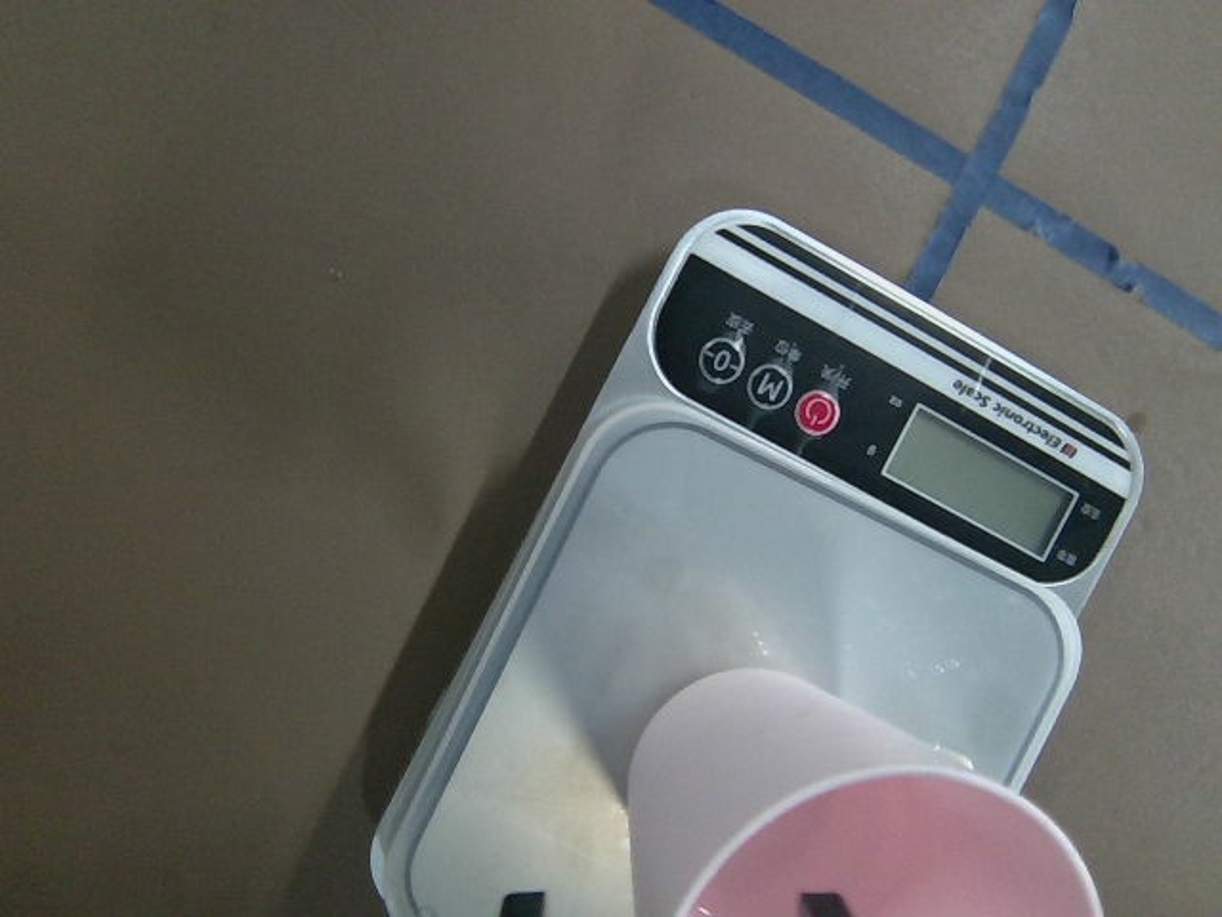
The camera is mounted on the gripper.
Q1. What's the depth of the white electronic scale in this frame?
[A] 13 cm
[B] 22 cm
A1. B

